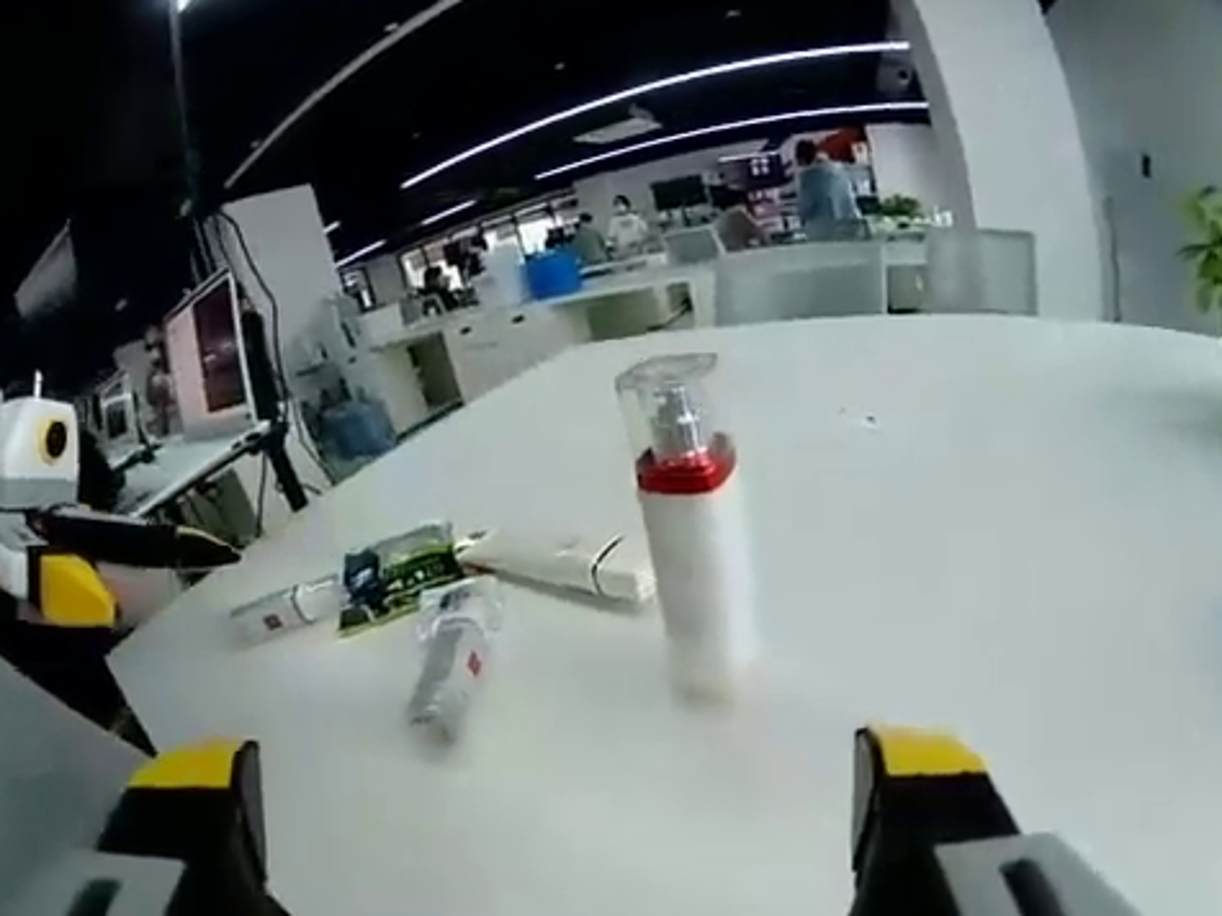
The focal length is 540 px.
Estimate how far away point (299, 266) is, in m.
4.16
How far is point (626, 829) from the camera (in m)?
0.20
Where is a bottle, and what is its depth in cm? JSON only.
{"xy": [690, 485], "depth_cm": 20.8}
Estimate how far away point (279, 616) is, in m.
0.42
